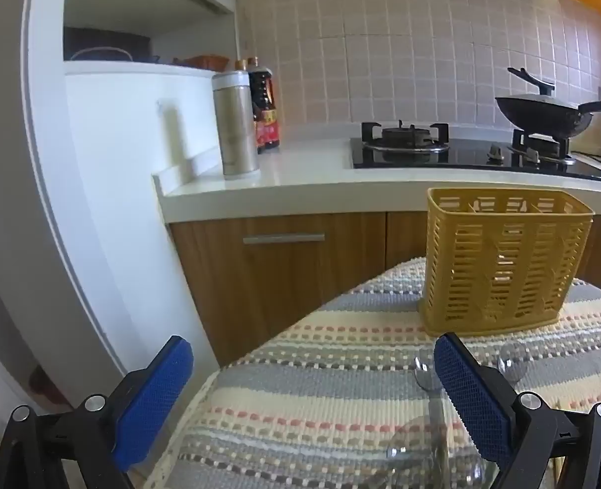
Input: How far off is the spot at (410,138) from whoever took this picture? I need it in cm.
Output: Looks like 66.5 centimeters.
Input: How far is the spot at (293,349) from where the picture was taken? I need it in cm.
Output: It's roughly 31.9 centimeters from the lens.
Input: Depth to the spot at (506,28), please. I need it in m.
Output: About 0.690 meters.
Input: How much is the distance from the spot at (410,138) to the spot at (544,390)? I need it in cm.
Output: About 61.1 centimeters.
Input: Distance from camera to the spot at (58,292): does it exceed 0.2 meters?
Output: yep
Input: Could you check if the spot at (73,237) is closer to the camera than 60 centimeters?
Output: yep
